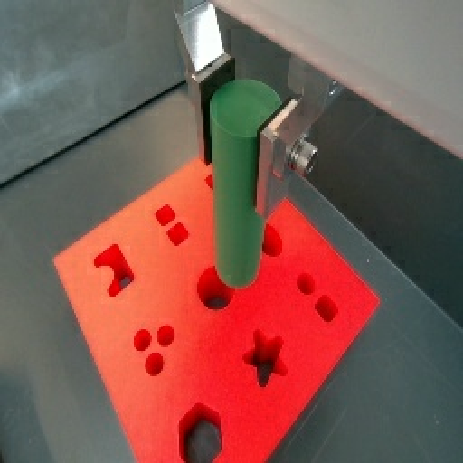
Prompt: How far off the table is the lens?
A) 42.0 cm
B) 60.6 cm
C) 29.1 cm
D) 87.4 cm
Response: C

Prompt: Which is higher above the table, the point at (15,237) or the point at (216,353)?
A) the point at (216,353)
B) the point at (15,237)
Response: A

